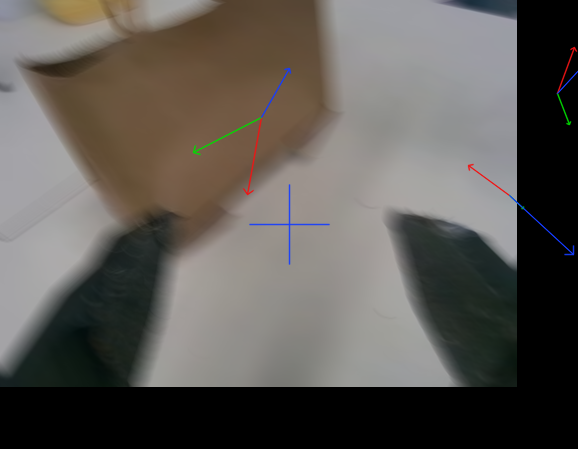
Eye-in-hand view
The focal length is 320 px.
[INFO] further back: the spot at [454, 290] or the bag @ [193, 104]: the bag @ [193, 104]
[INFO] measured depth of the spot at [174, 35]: 17.4 cm
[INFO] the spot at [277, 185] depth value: 28.1 cm
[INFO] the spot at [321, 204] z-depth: 26.9 cm
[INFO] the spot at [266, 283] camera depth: 22.6 cm
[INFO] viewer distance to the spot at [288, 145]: 30.9 cm
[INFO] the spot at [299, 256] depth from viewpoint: 23.9 cm
